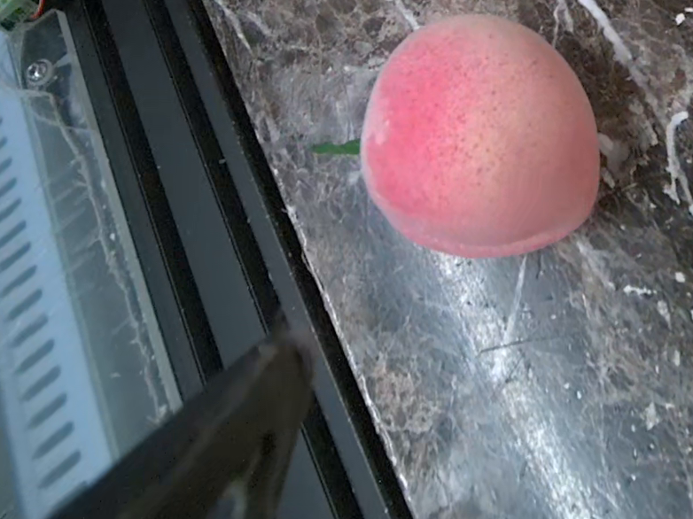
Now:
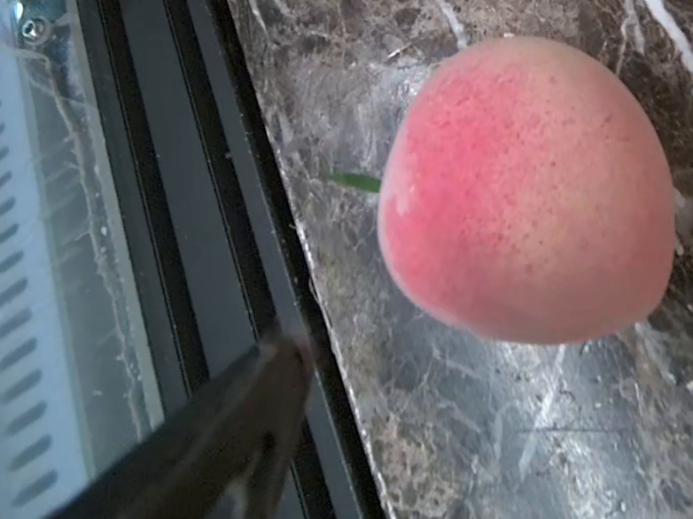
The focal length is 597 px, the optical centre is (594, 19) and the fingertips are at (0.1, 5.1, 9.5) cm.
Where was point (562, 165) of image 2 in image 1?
[500, 93]
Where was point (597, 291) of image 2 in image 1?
[535, 192]
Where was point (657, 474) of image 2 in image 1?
[605, 364]
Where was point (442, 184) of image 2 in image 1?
[409, 115]
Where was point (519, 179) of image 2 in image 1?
[468, 104]
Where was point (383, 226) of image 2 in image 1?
[365, 160]
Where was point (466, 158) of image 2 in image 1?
[427, 94]
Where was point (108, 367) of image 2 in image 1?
[123, 352]
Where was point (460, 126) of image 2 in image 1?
[421, 72]
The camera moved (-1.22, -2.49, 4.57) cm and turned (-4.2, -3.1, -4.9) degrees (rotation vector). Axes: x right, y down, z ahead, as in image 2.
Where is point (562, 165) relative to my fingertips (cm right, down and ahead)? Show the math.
Match in image 1: (500, 93)
Lens distortion: small
Corrected for the turn = (500, 93) rotated by (4.2, 3.1, 4.9) degrees = (529, 42)
Shift in y = 42 - 165 = -123 px
Pixels from centre = 42 - 19 = 23 px
Depth = (focal length × move down - pixels from centre × move ahead) / shift = (597 × (-2.49) - 23 × 4.57) / (-123) = (-1486.53 - 105.11) / (-123) = -1591.64 / (-123) = 12.9 cm
Right of the camera ≈ -0.7 cm
Down from the camera ≈ 3.0 cm
Offset = (right, down, depth) - fingertips = (-0.7, 3.0, 12.9) - (0.1, 5.1, 9.5) = (-0.8, -2.1, 3.4) cm
Is that point where the fingertips would close? no
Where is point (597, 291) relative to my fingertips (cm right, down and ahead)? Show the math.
Match in image 1: (535, 192)
Lens distortion: small
Corrected for the turn = (535, 192) rotated by (4.2, 3.1, 4.9) degrees = (556, 141)
Shift in y = 141 - 291 = -150 px
Pixels from centre = 141 - 19 = 122 px
Depth = (focal length × move down - pixels from centre × move ahead) / shift = (597 × (-2.49) - 122 × 4.57) / (-150) = (-1486.53 - 557.54) / (-150) = -2044.07 / (-150) = 13.6 cm
Right of the camera ≈ 0.1 cm
Down from the camera ≈ 5.8 cm
Offset = (right, down, depth) - fingertips = (0.1, 5.8, 13.6) - (0.1, 5.1, 9.5) = (0.0, 0.7, 4.1) cm
Is that point where the fingertips would close? no
